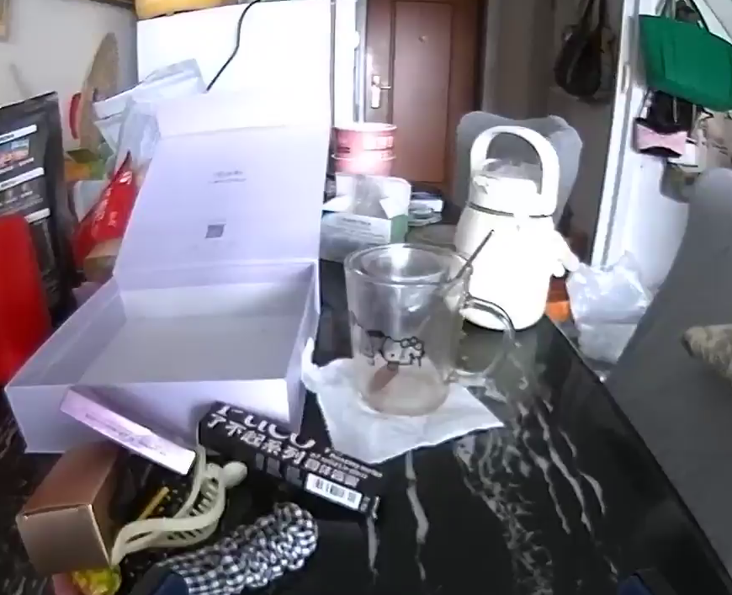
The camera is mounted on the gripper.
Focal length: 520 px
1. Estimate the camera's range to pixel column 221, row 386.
About 31.0 cm
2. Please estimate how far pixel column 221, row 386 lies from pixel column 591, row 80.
About 224.0 cm
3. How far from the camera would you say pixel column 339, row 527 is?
About 27.1 cm
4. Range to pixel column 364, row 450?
About 33.1 cm
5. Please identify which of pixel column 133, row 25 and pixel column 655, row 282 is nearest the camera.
Pixel column 133, row 25
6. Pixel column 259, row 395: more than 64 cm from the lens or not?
No
